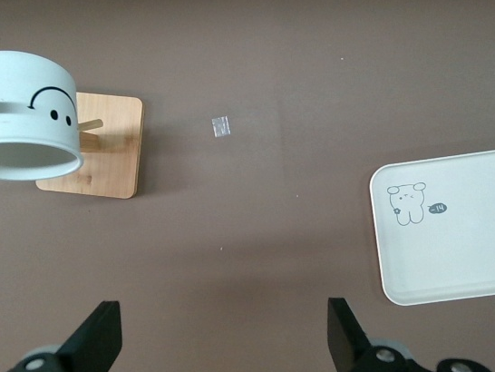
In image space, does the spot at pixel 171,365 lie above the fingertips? No.
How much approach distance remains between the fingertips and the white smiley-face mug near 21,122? Approximately 11.4 centimeters.
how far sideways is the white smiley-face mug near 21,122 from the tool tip That's 16.6 centimeters left.
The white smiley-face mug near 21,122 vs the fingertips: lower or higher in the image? In the image, the white smiley-face mug near 21,122 appears higher than the fingertips.
